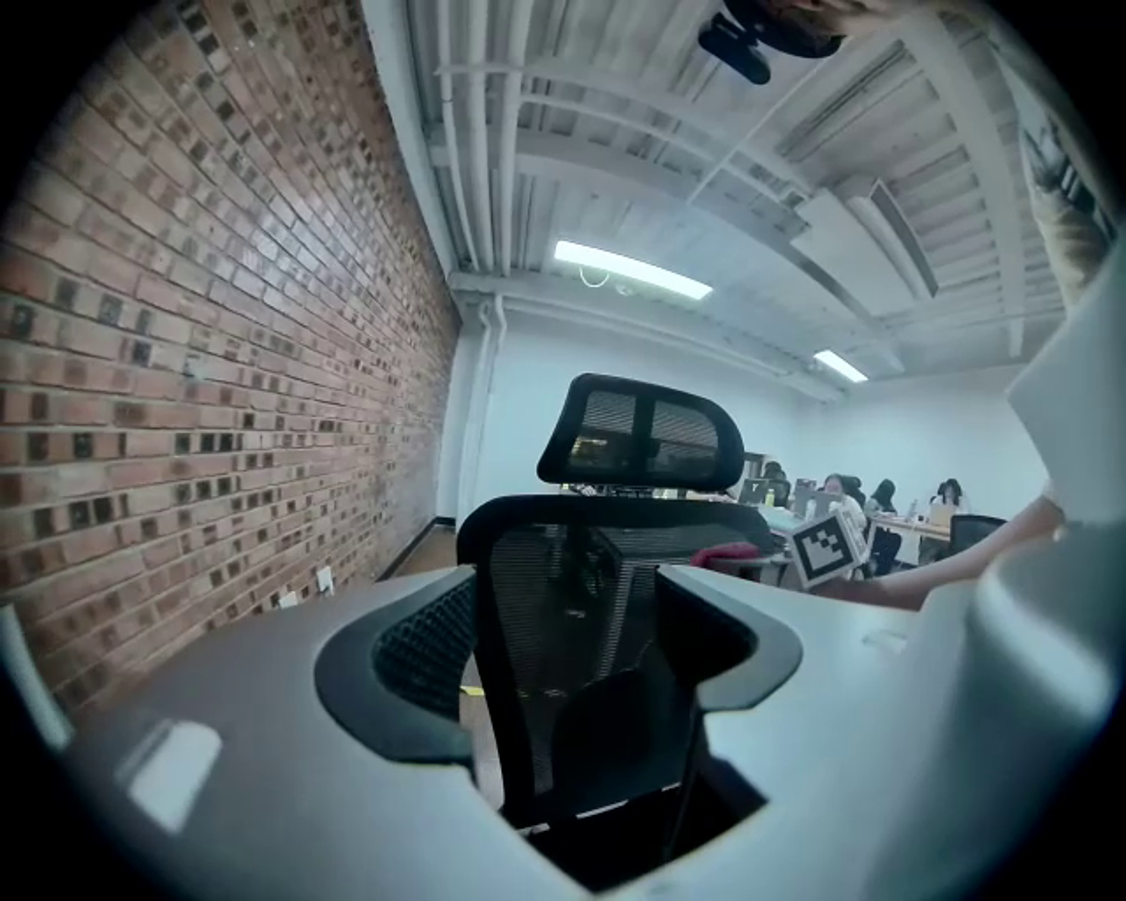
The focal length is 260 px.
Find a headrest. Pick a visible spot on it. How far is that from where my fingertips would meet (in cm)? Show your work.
Where the fingertips would meet: at (584, 563), depth ≈ 11.0 cm
Headrest: at (620, 430), depth ≈ 39.8 cm
Ahead = object depth - fingertip depth = 39.8 - 11.0 = 28.8 cm
Right of the fingertips ≈ 7.5 cm
Down from the fingertips ≈ -7.1 cm
Total distance = √(ahead² + right² + down²) = √(28.8² + 7.5² + (-7.1)²) = 30.6 cm
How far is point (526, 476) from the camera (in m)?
2.790
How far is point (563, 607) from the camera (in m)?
0.305
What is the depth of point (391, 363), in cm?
137.7
